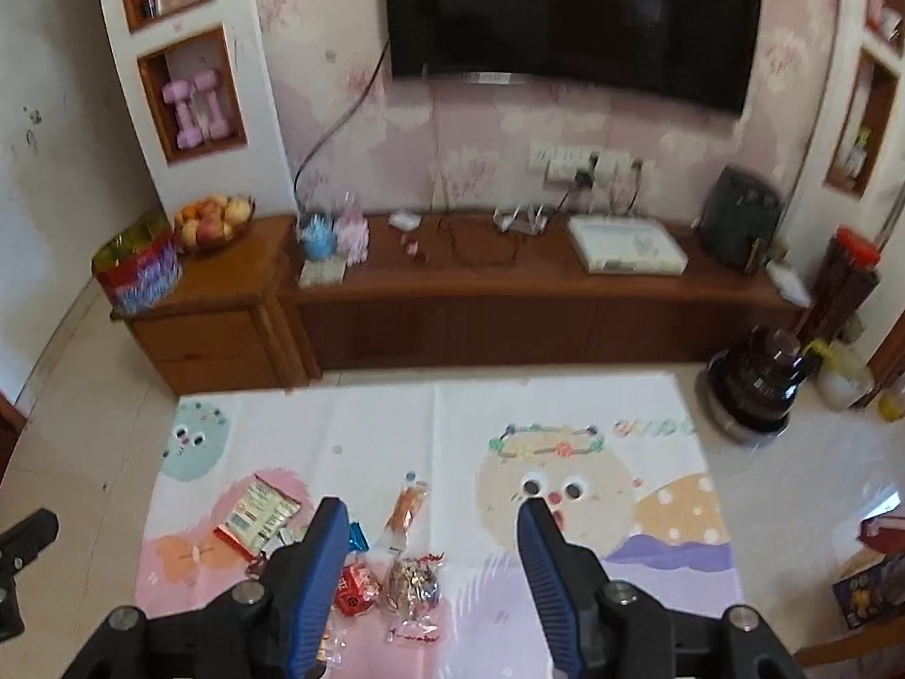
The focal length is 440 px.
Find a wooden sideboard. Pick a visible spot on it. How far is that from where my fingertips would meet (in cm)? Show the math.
Where the fingertips would meet: pixel (435, 514), depth ~ 12.9 cm
Wooden sideboard: pixel (484, 296), depth ~ 112.4 cm
Forward = object depth - fingertip depth = 112.4 - 12.9 = 99.5 cm
Right of the fingertips ~ 13.5 cm
Down from the fingertips ~ -29.3 cm
Total distance = sqrt(forward**2 + right**2 + down**2) = sqrt(99.5**2 + 13.5**2 + (-29.3)**2) = 104.6 cm
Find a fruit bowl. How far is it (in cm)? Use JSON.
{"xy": [209, 222], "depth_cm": 100.1}
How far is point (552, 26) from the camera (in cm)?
79.9
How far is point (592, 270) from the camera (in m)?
1.10
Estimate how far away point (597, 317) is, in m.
1.18
